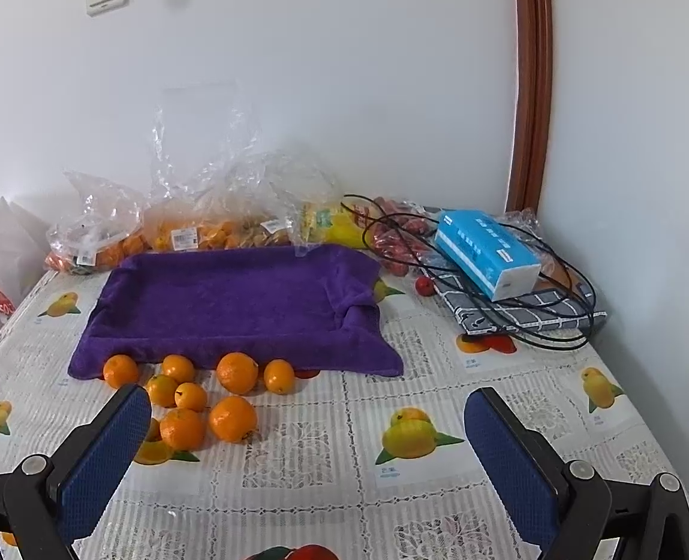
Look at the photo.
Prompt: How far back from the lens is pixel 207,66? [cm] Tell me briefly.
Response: From the viewpoint of this photo, pixel 207,66 is 54.7 cm away.

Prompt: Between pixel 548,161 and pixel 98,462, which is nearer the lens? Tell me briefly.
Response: Between pixel 98,462 and pixel 548,161, the one more in the foreground is pixel 98,462.

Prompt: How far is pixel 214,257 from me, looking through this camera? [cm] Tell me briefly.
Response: Pixel 214,257 has a depth from the camera of 54.3 cm.

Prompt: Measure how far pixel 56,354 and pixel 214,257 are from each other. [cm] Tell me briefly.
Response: The vector from pixel 56,354 to pixel 214,257 has a length of 28.4 cm.

